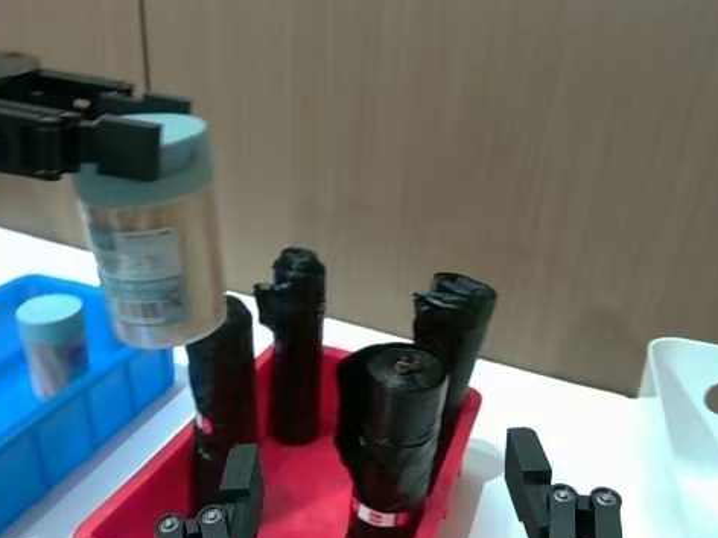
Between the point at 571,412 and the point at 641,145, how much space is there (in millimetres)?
249

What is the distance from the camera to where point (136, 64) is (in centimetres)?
66.2

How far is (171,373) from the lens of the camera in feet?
1.783

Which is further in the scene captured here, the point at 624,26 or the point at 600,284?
the point at 600,284

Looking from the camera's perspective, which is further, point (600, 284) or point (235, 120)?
point (235, 120)

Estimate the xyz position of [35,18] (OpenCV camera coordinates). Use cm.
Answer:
(-37.1, -28.8, 68.9)

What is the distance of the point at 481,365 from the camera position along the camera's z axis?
619 millimetres

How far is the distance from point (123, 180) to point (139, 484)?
8.76 inches

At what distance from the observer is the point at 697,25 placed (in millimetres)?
450

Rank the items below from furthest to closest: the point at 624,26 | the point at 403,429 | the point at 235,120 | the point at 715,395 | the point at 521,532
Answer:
the point at 235,120
the point at 715,395
the point at 624,26
the point at 521,532
the point at 403,429

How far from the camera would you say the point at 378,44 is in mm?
555

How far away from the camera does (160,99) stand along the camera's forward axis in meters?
0.237

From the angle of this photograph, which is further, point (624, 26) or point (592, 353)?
point (592, 353)

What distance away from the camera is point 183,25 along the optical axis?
0.624 meters

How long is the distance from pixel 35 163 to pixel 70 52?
2.000ft

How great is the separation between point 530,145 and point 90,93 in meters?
0.396

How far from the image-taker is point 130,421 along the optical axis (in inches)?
19.59

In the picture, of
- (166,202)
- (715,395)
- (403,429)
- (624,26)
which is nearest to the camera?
(166,202)

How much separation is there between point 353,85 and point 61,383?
14.70 inches

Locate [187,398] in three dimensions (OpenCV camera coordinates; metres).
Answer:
(-0.152, 0.116, 0.535)

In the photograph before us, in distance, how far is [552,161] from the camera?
53.0 centimetres

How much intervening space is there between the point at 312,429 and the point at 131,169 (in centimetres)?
34.3

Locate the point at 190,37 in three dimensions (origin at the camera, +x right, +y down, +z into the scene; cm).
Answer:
(-17.6, -24.3, 62.7)
